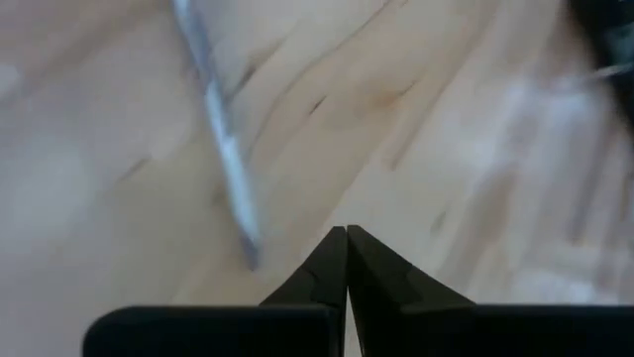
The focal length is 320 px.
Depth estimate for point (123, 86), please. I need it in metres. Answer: 0.128m.
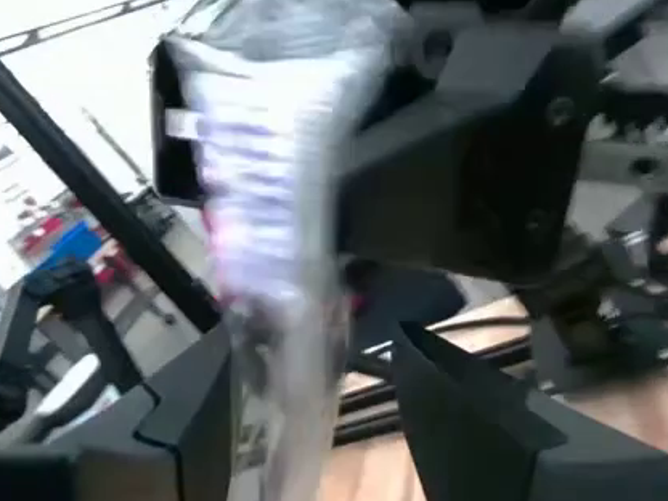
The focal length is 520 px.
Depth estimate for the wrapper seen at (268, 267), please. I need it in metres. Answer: 0.095m.
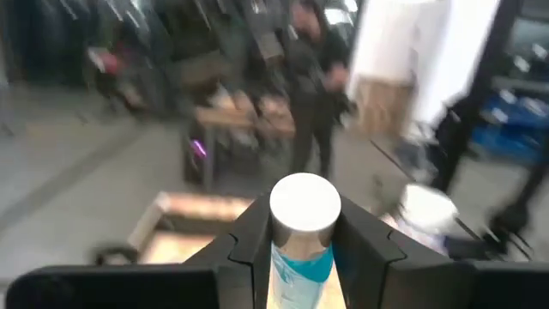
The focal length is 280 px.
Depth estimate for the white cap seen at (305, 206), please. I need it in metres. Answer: 0.086m.
